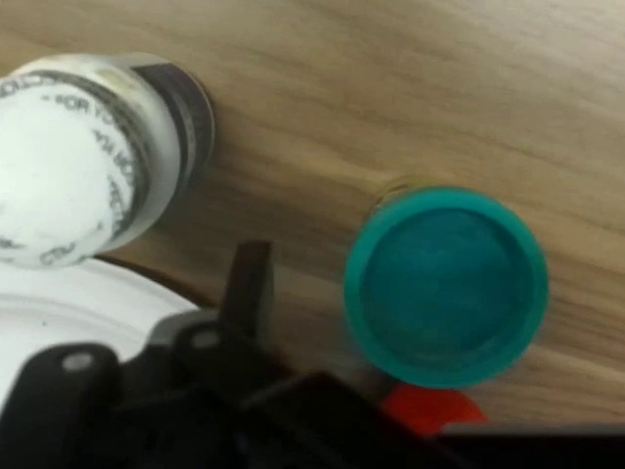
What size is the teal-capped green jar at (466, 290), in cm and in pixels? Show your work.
True size ≈ 5.0 cm
Opposite edges: (346, 271), (546, 304)
Apparent size = sqrt((546 - 346)^2 + (304 - 271)^2) = 203 px
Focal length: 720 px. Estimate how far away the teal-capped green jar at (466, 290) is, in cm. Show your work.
Distance = focal length * true size / apparent size = 720 * 5.0 / 203 = 17.7 cm
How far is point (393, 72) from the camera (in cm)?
22.1
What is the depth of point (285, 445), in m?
0.087
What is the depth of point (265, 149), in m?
0.225
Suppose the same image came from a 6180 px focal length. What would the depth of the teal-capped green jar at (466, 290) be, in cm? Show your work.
Distance = focal length * true size / apparent size = 6180 * 5.0 / 203 = 152.2 cm
